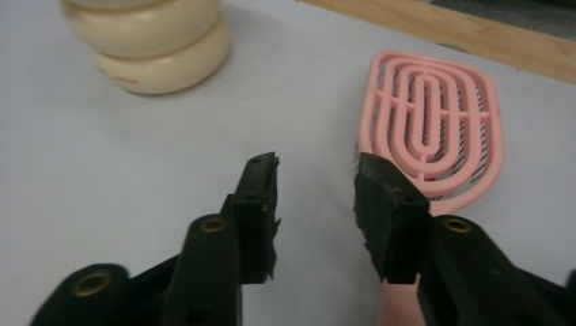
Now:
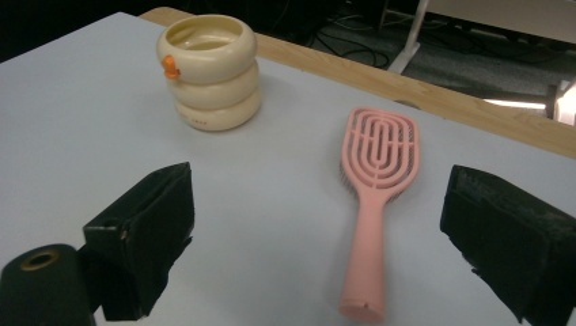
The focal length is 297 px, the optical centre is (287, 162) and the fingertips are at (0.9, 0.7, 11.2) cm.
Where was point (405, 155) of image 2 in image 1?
[475, 136]
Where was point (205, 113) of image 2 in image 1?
[137, 65]
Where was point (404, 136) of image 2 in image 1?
[469, 101]
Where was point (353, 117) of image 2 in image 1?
[379, 68]
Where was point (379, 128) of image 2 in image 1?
[423, 87]
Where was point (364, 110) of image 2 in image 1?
[396, 56]
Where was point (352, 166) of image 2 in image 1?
[379, 155]
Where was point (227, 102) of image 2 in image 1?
[170, 44]
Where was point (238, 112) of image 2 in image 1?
[192, 61]
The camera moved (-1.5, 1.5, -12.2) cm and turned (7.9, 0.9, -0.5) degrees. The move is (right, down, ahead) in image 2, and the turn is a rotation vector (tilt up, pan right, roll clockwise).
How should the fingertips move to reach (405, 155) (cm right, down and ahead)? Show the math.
In image 1: (475, 136)
Lens distortion: small
Corrected for the turn = (475, 136) rotated by (-7.9, -0.9, 0.5) degrees = (468, 179)
Parallax in x = 468 − 405 = 63 px
Pixels from centre = 468 − 287 = 181 px
Depth = (focal length × move right − pixels from centre × move ahead) / parallax = (297 × (-1.5) − 181 × (-12.2)) / 63 = (-445.5 − (-2208.2)) / 63 = 1762.7 / 63 = 28.0 cm
Right of the camera = (x − centre x) × depth / focal length = (405 − 287) × 28.0 / 297 = 11.1 cm
Down from the camera = (y − centre y) × depth / focal length = (155 − 162) × 28.0 / 297 = -0.7 cm
From the fingertips = (right, down, depth) − fingertips = (11.1, -0.7, 28.0) − (0.9, 0.7, 11.2) = (10.2, -1.4, 16.8) cm
Would closing now pinch that exact spot? no
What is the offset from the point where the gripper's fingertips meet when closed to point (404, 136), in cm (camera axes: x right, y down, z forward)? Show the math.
In image 1: (469, 101)
Lens distortion: small
Corrected for the turn = (469, 101) rotated by (-7.9, -0.9, 0.5) degrees = (460, 145)
Parallax in x = 460 − 404 = 56 px
Pixels from centre = 460 − 287 = 173 px
Depth = (focal length × move right − pixels from centre × move ahead) / parallax = (297 × (-1.5) − 173 × (-12.2)) / 56 = (-445.5 − (-2110.6)) / 56 = 1665.1 / 56 = 29.7 cm
Right of the camera = (x − centre x) × depth / focal length = (404 − 287) × 29.7 / 297 = 11.7 cm
Down from the camera = (y − centre y) × depth / focal length = (136 − 162) × 29.7 / 297 = -2.6 cm
From the fingertips = (right, down, depth) − fingertips = (11.7, -2.6, 29.7) − (0.9, 0.7, 11.2) = (10.8, -3.3, 18.5) cm
Would closing now pinch that exact spot? no
